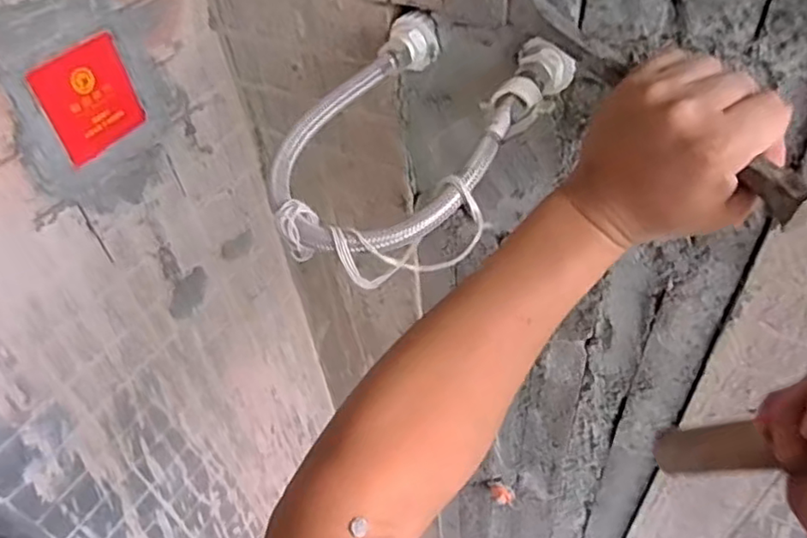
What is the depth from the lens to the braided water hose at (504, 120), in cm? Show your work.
Edges: (538, 37), (330, 253)
Actual size across the view: about 19.5 cm
Size in the image = sqrt((538 - 330)^2 + (253 - 37)^2) = 300 px
Focal length: about 620 px
Depth = focal length * actual size / size in the image = 620 * 19.5 / 300 = 40.3 cm
